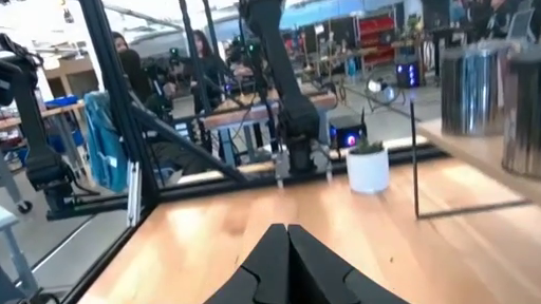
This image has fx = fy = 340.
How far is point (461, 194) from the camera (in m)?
0.56
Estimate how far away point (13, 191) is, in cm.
364.1
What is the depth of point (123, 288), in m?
0.50
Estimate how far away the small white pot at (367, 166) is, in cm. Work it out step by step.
True size: about 7.3 cm
Opposite edges: (347, 175), (388, 170)
Size in the image = sqrt((388 - 347)^2 + (175 - 170)^2) = 41 px
Depth = focal length * true size / size in the image = 340 * 7.3 / 41 = 60.5 cm
